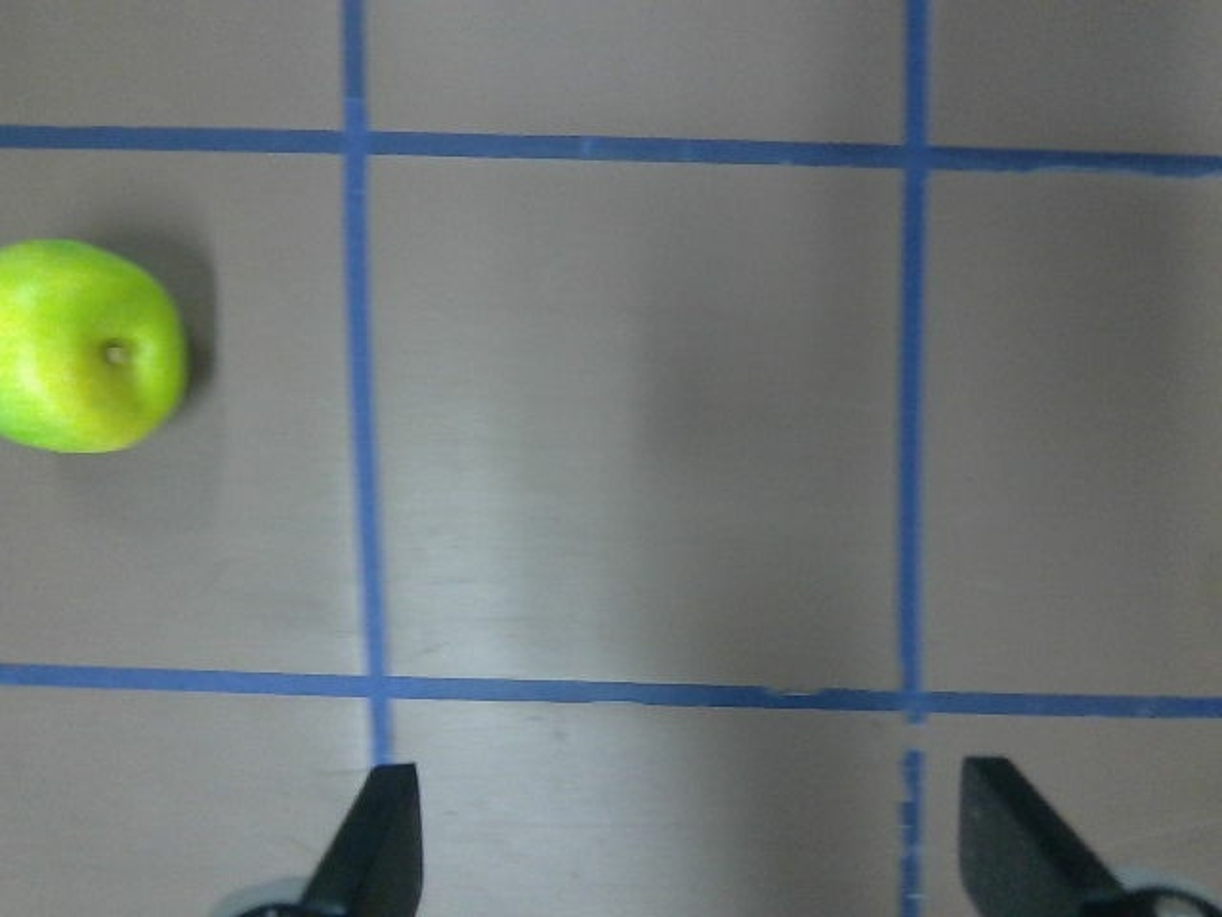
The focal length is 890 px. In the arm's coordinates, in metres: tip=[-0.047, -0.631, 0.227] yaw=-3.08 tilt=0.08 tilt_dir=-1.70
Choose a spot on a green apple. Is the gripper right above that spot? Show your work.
Green apple: pixel (90, 329)
Going straight down, the gripper lands at: (641, 574)
Gap right in the image ≈ -0.203 m
Gap up in the image ≈ 0.106 m
Image right, in the arm's axes = (cos(yaw), sin(yaw)) = (cos(-3.08), sin(-3.08)) = (-0.998, -0.062)
Image up, in the arm's axes = (-sin(yaw), cos(yaw)) = (0.062, -0.998)
Move = gap right × image right + gap up × image up = -0.203 × (-0.998, -0.062) + 0.106 × (0.062, -0.998) = (0.209, -0.093) m
New position = tip + move = (-0.047, -0.631) + (0.209, -0.093) = (0.162, -0.724) m
Length of the move = √(0.209² + (-0.093)²) = 0.229 m
Lined up (within 0.02 m)? 0.229 ≥ 0.02, so no
